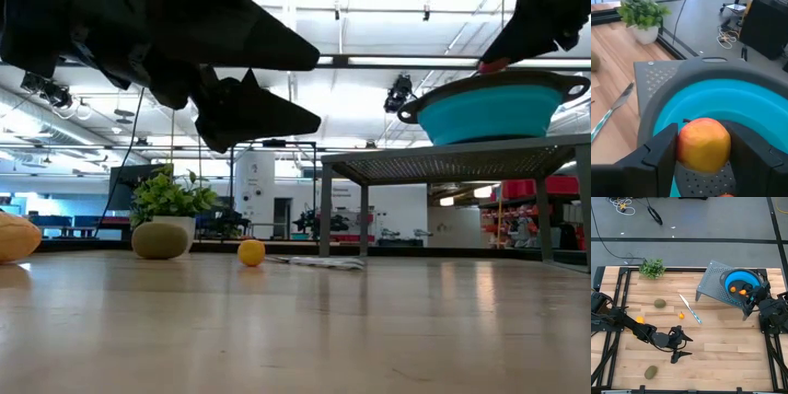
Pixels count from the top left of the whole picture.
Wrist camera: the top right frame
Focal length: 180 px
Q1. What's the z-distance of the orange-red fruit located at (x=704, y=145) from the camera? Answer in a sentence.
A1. Seen from the camera, the orange-red fruit located at (x=704, y=145) lies at a depth of 0.086 m.

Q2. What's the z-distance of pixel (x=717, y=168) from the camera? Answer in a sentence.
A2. Seen from the camera, pixel (x=717, y=168) lies at a depth of 0.089 m.

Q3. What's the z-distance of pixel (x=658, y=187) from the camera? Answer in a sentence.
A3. Seen from the camera, pixel (x=658, y=187) lies at a depth of 0.064 m.

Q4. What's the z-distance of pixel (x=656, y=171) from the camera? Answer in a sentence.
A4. Seen from the camera, pixel (x=656, y=171) lies at a depth of 0.060 m.

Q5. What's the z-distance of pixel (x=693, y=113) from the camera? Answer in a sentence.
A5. Seen from the camera, pixel (x=693, y=113) lies at a depth of 0.213 m.

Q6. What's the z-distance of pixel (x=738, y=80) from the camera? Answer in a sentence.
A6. Seen from the camera, pixel (x=738, y=80) lies at a depth of 0.221 m.

